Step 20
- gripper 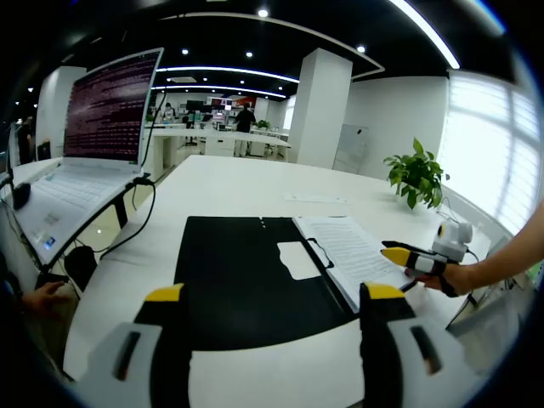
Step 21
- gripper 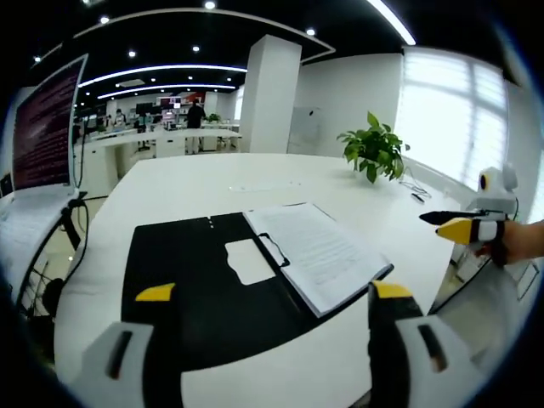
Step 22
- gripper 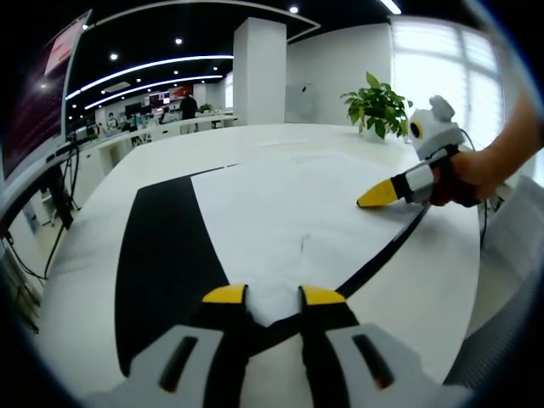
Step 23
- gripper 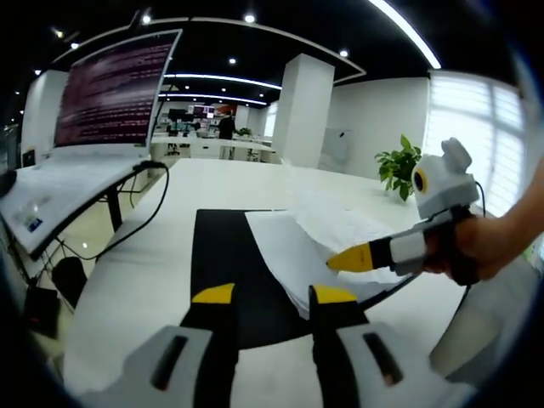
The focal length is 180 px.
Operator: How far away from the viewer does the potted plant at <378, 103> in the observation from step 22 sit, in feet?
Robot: 2.2 feet
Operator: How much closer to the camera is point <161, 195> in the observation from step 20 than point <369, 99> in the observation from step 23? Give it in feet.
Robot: 7.2 feet
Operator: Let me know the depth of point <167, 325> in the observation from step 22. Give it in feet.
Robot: 0.3 feet
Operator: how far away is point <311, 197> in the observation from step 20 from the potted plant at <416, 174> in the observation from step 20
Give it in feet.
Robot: 2.0 feet
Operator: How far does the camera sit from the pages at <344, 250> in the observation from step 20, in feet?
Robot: 1.2 feet
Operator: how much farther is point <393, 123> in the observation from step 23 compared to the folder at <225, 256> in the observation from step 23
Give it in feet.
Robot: 6.5 feet
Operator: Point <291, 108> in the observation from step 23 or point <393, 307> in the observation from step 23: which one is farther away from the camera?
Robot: Point <291, 108> in the observation from step 23
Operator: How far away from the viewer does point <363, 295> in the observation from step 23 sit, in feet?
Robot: 0.7 feet
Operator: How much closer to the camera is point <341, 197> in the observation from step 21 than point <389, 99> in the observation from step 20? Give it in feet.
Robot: 5.7 feet
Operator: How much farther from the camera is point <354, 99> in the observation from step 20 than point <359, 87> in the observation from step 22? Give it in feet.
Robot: 3.8 feet
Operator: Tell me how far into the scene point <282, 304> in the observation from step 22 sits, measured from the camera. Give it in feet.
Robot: 0.4 feet
